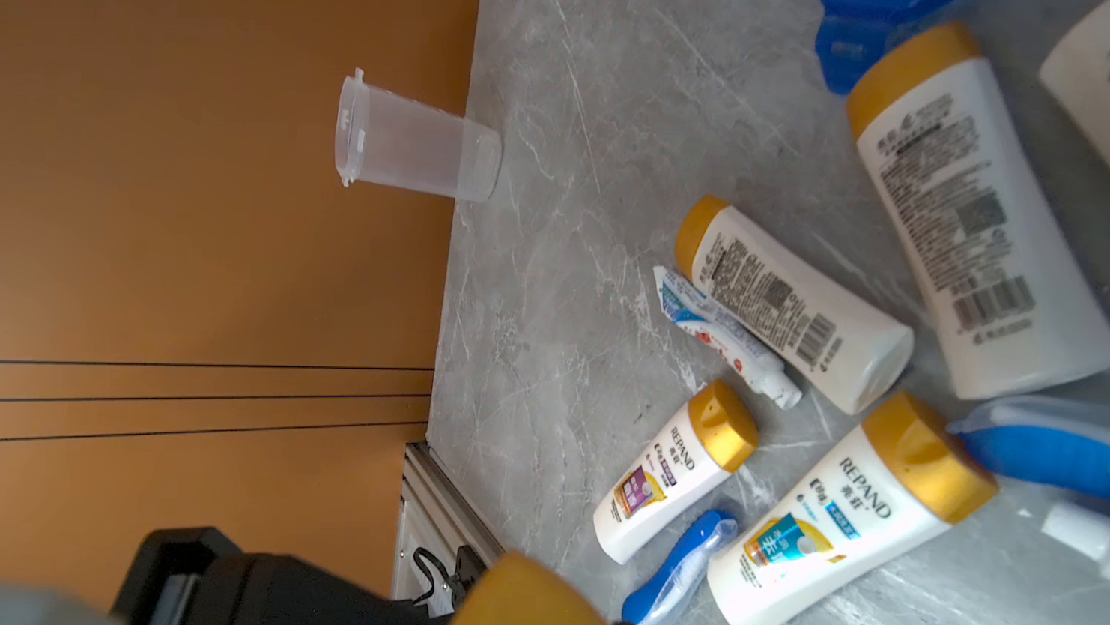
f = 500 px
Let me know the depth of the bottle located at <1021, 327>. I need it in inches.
5.9 in
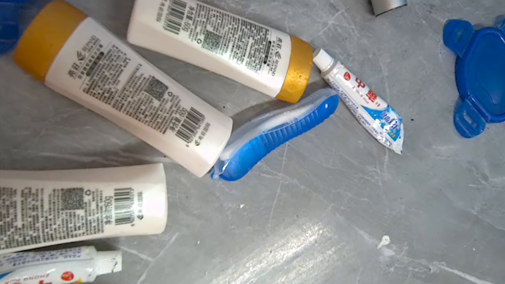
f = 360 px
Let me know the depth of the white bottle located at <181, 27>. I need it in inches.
8.2 in
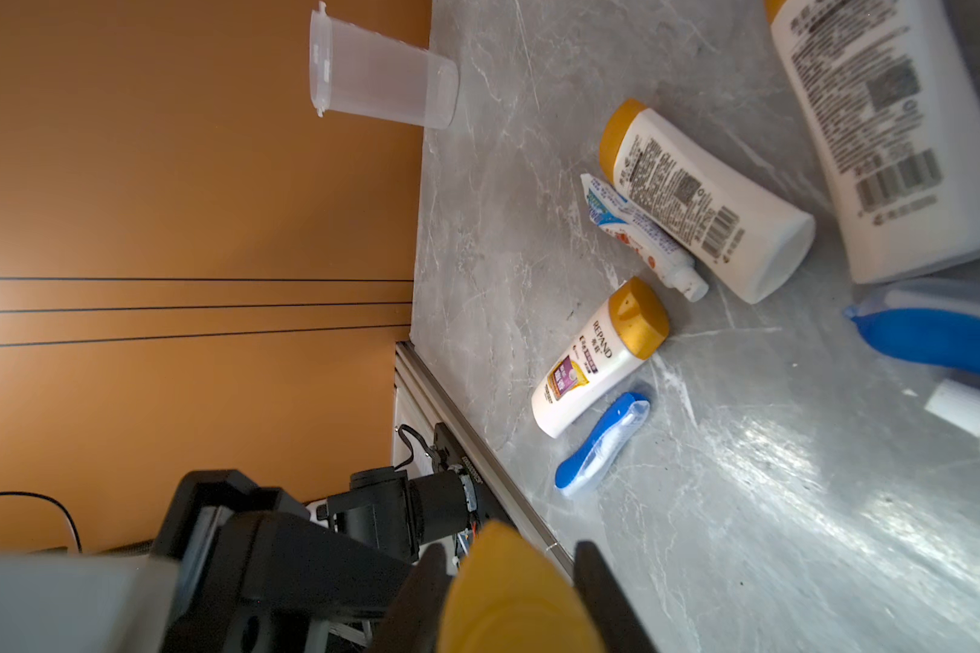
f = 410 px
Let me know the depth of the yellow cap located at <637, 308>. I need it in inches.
8.5 in
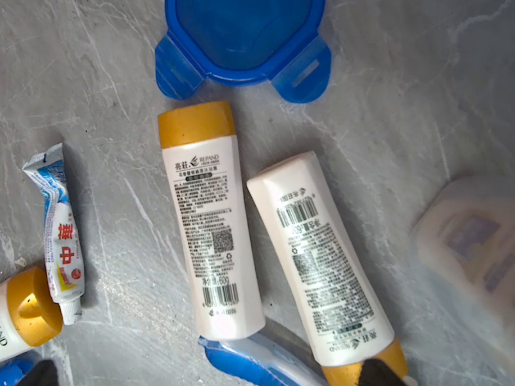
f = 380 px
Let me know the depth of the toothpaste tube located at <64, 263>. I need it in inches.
8.9 in
